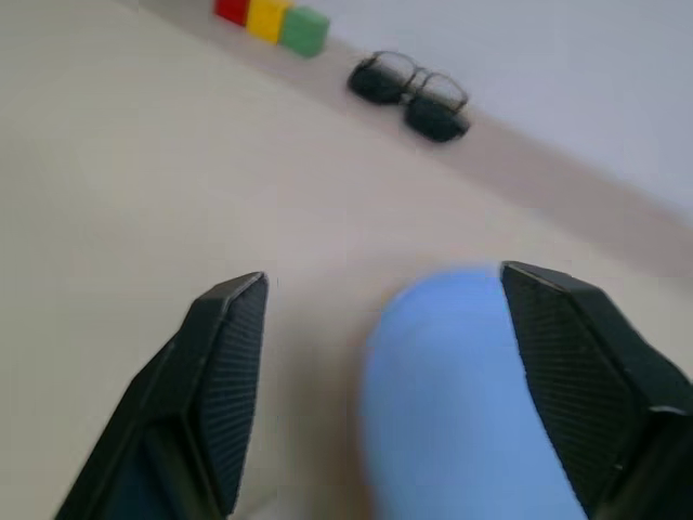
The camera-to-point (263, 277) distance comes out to ten centimetres.
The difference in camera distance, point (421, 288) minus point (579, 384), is fifteen centimetres.
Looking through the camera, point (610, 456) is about six centimetres away.
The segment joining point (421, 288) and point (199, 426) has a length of seventeen centimetres.
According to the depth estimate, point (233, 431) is seven centimetres from the camera.
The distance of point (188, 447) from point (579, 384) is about six centimetres.
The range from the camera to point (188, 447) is six centimetres.
